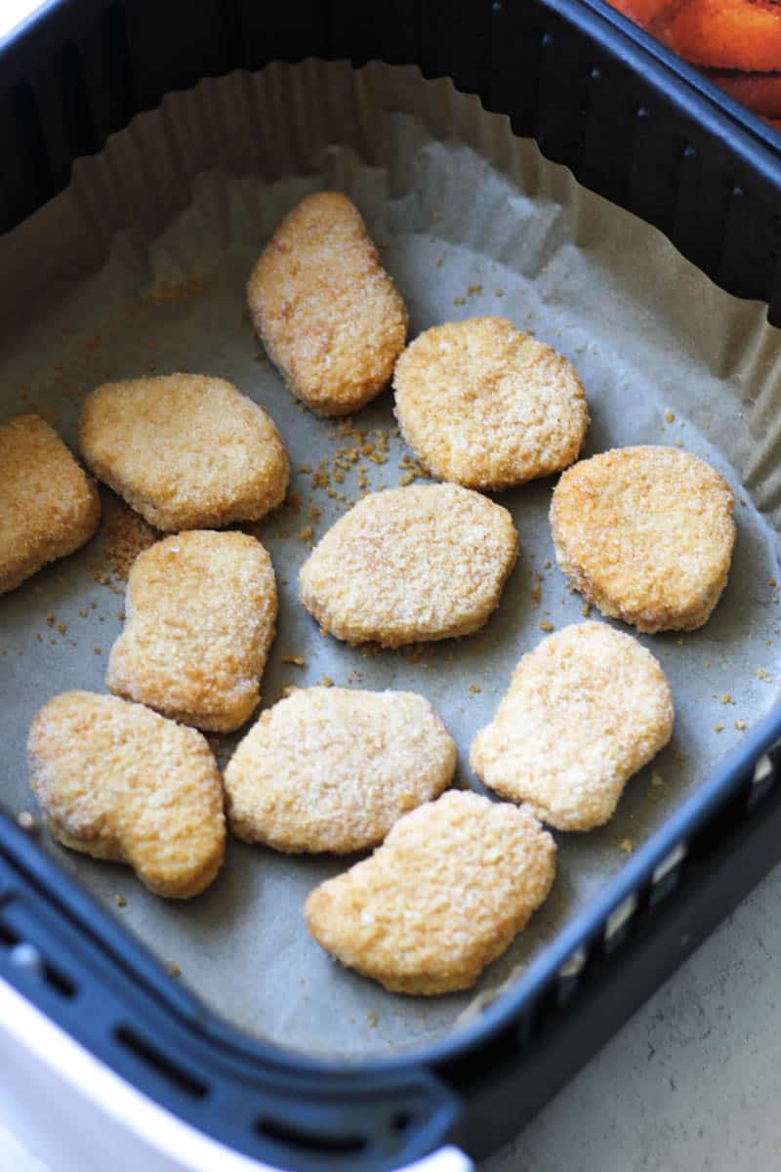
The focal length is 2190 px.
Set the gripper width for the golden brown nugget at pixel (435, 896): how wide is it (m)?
0.035

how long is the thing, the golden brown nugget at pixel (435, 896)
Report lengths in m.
0.050

